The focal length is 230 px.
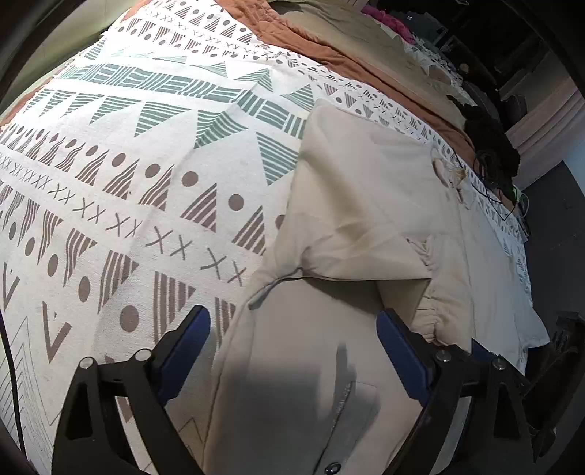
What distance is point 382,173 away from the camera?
0.288 meters

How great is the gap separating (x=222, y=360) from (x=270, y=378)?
0.119ft

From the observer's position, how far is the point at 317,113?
0.276 metres

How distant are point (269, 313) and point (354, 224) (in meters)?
0.098

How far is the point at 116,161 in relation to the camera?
15.6 centimetres

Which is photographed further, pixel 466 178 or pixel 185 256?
pixel 466 178

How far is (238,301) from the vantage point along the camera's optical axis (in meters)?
0.155

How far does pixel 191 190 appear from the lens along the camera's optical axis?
0.561 feet

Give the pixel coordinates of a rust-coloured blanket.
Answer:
[329, 50]

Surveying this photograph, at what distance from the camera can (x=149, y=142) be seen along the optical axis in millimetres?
177

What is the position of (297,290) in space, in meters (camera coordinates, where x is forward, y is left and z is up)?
(0.178, -0.005, -0.035)

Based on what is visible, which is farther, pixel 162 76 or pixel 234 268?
pixel 162 76

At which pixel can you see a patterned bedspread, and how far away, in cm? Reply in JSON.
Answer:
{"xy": [146, 154], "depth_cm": 17.1}

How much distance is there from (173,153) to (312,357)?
0.217 meters

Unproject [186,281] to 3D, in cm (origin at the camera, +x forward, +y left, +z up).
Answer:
(14.2, 7.2, -2.3)

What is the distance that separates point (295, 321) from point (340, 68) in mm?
611

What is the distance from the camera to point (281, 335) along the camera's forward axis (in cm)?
15.7

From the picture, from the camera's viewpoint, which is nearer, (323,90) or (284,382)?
(284,382)

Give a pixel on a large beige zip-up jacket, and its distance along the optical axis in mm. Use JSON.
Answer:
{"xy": [369, 204], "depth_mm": 184}

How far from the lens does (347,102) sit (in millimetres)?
369
